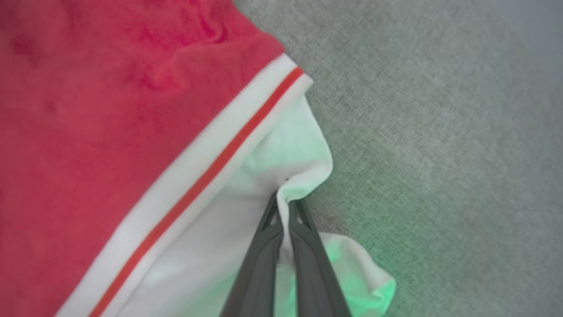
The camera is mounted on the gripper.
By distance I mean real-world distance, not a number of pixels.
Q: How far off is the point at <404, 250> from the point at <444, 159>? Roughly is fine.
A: 5 cm
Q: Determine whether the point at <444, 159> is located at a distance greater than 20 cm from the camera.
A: no
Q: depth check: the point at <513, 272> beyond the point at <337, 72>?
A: yes
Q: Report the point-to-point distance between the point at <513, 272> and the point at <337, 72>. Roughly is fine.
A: 17 cm
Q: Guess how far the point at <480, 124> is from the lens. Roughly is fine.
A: 12 cm
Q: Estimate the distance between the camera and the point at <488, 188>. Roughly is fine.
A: 12 cm
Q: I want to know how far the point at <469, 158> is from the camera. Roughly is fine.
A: 11 cm
